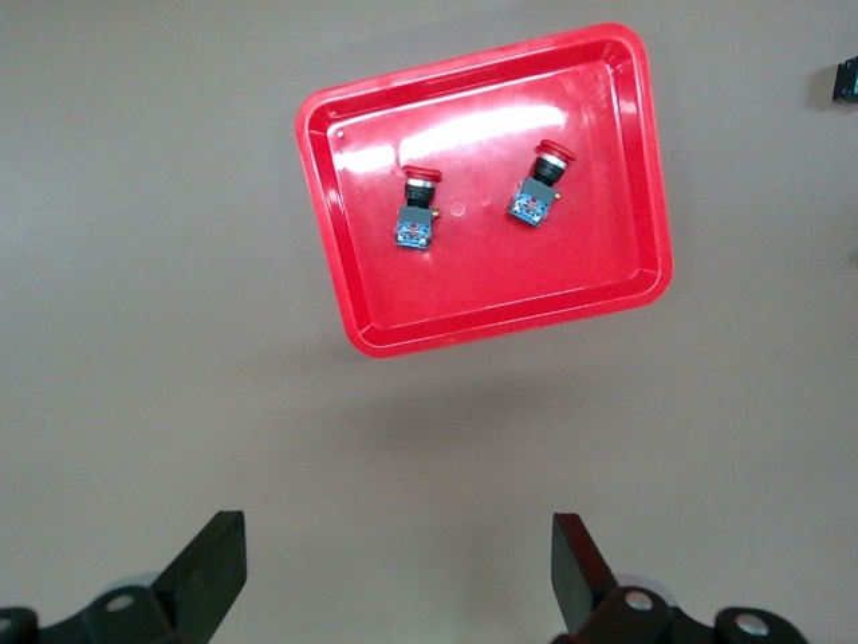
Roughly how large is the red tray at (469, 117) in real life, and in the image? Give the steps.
Actual span ≈ 33.0 cm
Opposite edges: (320, 231), (658, 156)
Span in the image = √((658 - 320)² + (231 - 156)²) = 346 px
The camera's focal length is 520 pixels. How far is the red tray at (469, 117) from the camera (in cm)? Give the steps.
Depth = focal length × actual span / span in the image = 520 × 33.0 / 346 = 49.6 cm
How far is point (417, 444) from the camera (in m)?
0.581
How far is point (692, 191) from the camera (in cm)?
52.0
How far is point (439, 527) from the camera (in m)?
0.602
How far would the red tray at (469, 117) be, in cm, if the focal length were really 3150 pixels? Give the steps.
Depth = focal length × actual span / span in the image = 3150 × 33.0 / 346 = 300.4 cm
